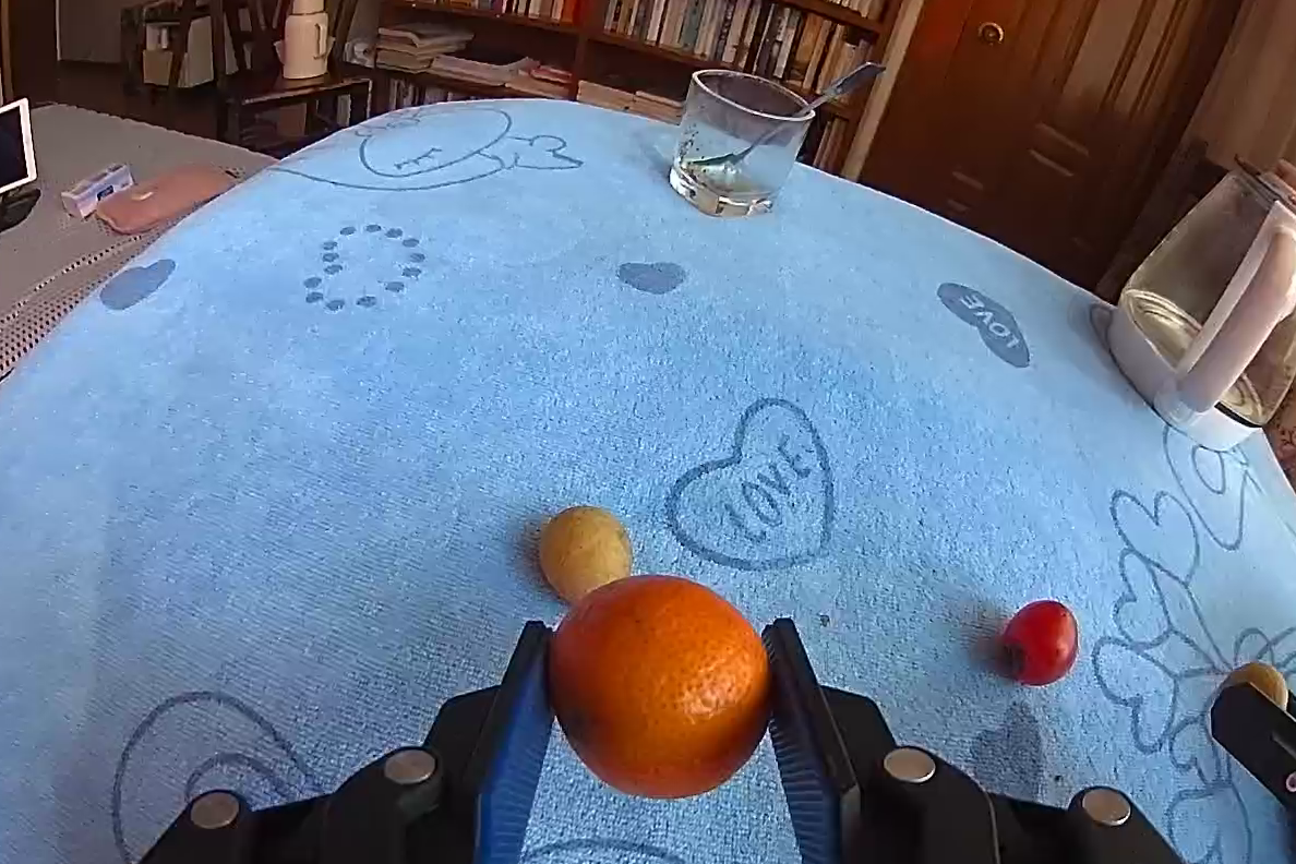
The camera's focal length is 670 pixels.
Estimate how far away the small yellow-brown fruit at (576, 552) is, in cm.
18.3
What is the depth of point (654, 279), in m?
0.304
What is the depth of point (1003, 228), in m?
1.735
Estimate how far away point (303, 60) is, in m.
1.372
